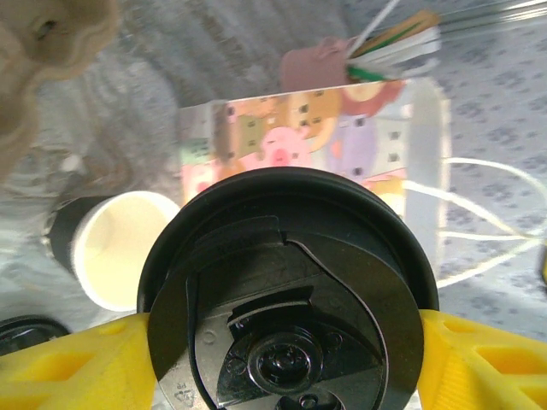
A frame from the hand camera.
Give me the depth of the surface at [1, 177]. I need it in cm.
22.2 centimetres

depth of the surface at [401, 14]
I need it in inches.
29.1 inches

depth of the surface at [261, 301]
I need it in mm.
78 millimetres

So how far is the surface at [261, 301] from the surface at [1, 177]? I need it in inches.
9.3 inches

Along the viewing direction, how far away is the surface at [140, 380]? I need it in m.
0.080 metres

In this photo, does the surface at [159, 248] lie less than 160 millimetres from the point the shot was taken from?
yes

